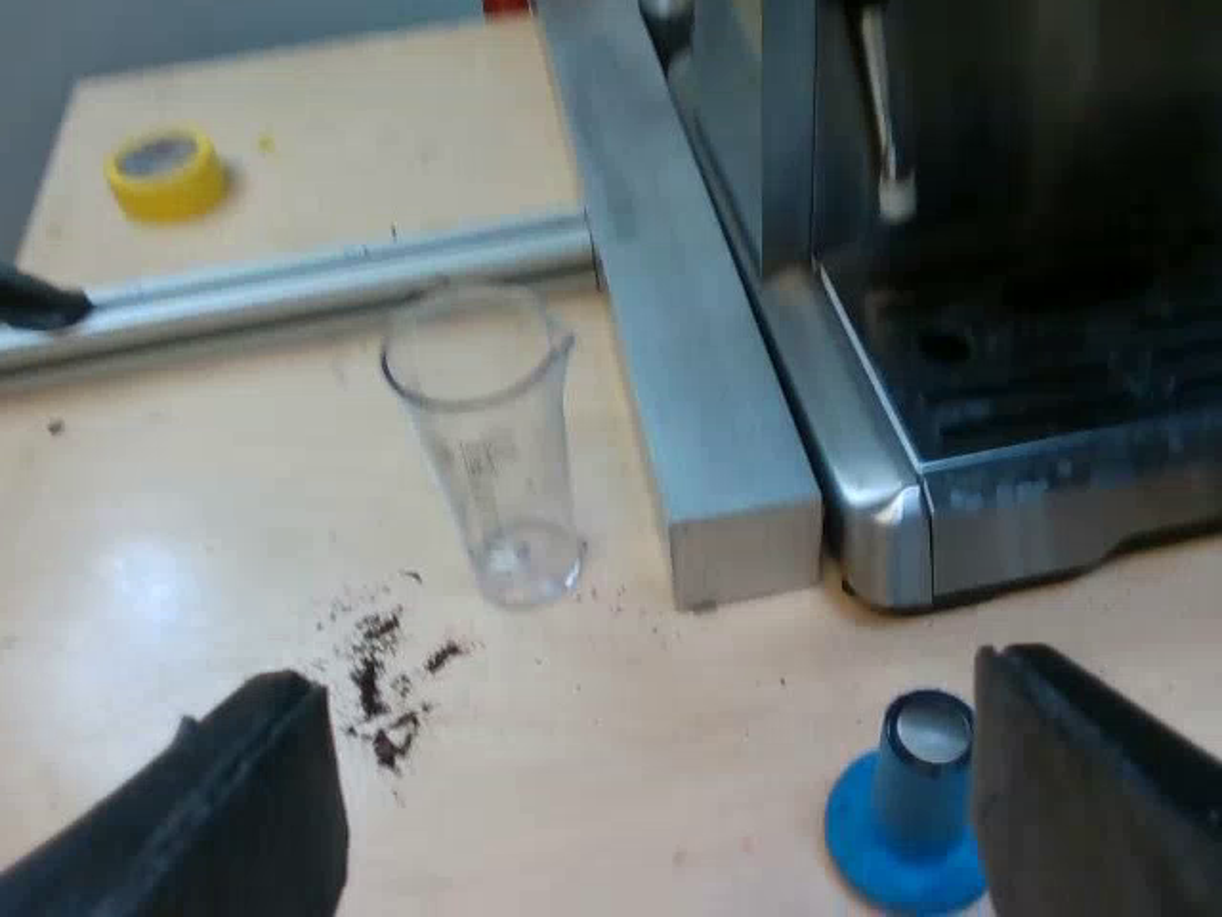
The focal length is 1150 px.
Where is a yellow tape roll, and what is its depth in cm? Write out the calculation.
Location: (168, 174)
Edge pixels: (115, 194), (221, 164)
Apparent size = sqrt((221 - 115)^2 + (194 - 164)^2) = 110 px
Physical size: about 5.4 cm
Depth = focal length * physical size / apparent size = 1150 * 5.4 / 110 = 56.5 cm
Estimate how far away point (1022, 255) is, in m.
0.434
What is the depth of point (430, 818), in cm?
36.3
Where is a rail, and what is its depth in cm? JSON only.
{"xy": [287, 287], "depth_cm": 50.6}
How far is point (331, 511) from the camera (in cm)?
45.4
